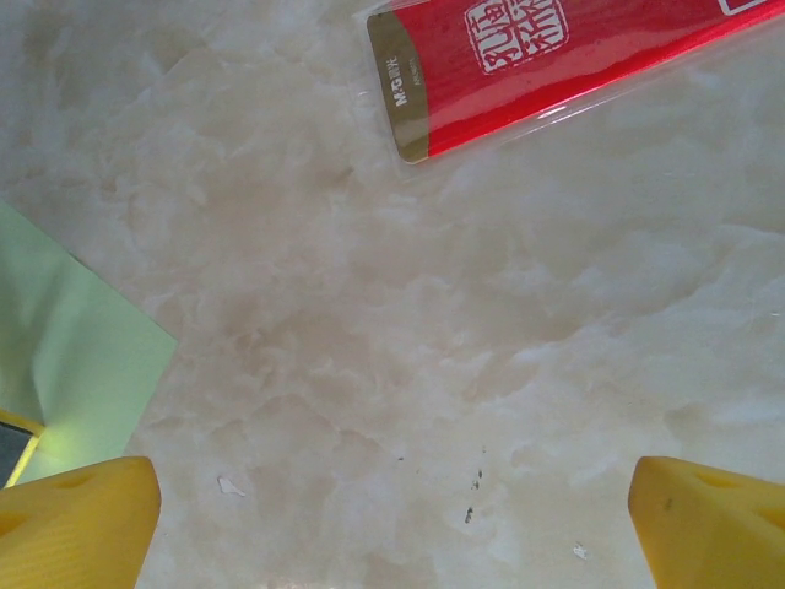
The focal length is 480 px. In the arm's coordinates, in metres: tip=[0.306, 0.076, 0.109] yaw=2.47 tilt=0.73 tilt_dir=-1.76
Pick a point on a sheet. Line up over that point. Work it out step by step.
Sheet: at (74, 356)
Where the gripper would land: (494, 435)
Gap right in the picture ≈ -0.236 m
Gap up in the picture ≈ 0.036 m
Picture right, in the arm's axes = (cos(yaw), sin(yaw)) = (cos(2.47), sin(2.47)) = (-0.783, 0.622)
Picture up, in the arm's axes = (-sin(yaw), cos(yaw)) = (-0.622, -0.783)
Move = gap right · picture right + gap up · picture up = -0.236 · (-0.783, 0.622) + 0.036 · (-0.622, -0.783) = (0.162, -0.175) m
New position = tip + move = (0.306, 0.076) + (0.162, -0.175) = (0.468, -0.099) m
Distance to move = √(0.162² + (-0.175)²) = 0.238 m
Lined up before the move (within 0.02 m)? 0.238 ≥ 0.02, so no
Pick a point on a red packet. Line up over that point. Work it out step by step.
Red packet: at (552, 68)
Where the gripper would land: (494, 435)
Gap right in the picture ≈ 0.030 m
Gap up in the picture ≈ 0.140 m
Picture right, in the arm's axes = (cos(yaw), sin(yaw)) = (cos(2.47), sin(2.47)) = (-0.783, 0.622)
Picture up, in the arm's axes = (-sin(yaw), cos(yaw)) = (-0.622, -0.783)
Move = gap right · picture right + gap up · picture up = 0.030 · (-0.783, 0.622) + 0.140 · (-0.622, -0.783) = (-0.111, -0.091) m
New position = tip + move = (0.306, 0.076) + (-0.111, -0.091) = (0.195, -0.015) m
Distance to move = √((-0.111)² + (-0.091)²) = 0.144 m
Lined up before the move (within 0.02 m)? 0.144 ≥ 0.02, so no
